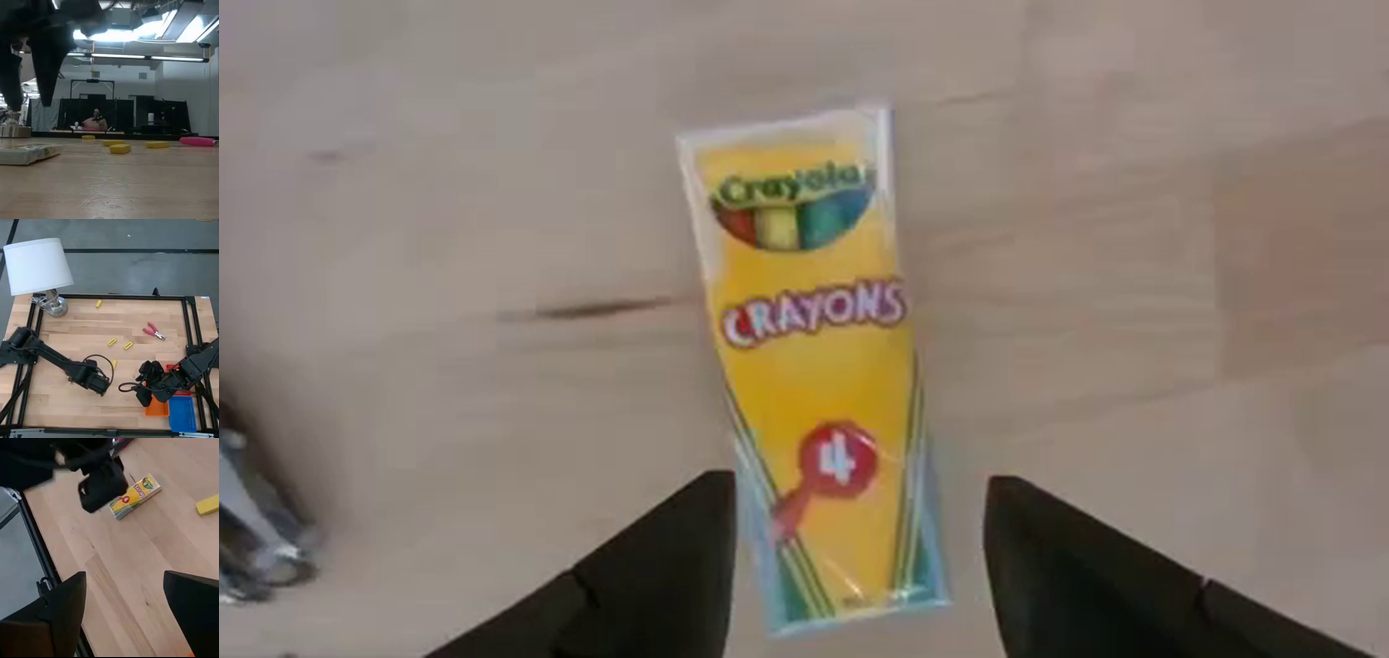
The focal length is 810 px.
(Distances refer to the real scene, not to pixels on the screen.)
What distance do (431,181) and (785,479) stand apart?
0.085 m

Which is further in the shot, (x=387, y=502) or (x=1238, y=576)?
(x=1238, y=576)

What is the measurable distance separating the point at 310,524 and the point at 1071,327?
0.158 metres

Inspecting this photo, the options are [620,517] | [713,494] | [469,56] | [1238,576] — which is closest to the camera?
[713,494]

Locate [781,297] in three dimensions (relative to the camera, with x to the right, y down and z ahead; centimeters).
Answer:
(-0.4, -0.5, 14.3)

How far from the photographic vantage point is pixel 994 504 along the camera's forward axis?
104mm

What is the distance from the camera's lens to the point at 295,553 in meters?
0.150

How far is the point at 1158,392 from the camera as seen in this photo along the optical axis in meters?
0.173

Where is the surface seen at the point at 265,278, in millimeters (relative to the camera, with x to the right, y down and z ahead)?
(-100, -9, 146)

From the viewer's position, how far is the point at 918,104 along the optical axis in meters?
0.155

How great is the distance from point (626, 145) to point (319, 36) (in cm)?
5.6

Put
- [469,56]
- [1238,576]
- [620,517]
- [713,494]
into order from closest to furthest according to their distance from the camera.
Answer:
[713,494] → [469,56] → [620,517] → [1238,576]

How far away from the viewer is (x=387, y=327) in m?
0.151

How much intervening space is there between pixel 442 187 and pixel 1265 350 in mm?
170

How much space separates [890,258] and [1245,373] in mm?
87

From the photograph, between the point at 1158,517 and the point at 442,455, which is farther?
the point at 1158,517

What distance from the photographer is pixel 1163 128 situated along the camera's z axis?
0.532ft

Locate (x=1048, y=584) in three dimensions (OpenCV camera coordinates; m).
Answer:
(0.026, 0.027, 0.084)

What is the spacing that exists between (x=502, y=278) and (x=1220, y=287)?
0.145 metres

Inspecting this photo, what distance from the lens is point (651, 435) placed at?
0.530 ft

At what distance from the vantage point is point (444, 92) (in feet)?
0.475

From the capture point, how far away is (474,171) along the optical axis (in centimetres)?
14.8
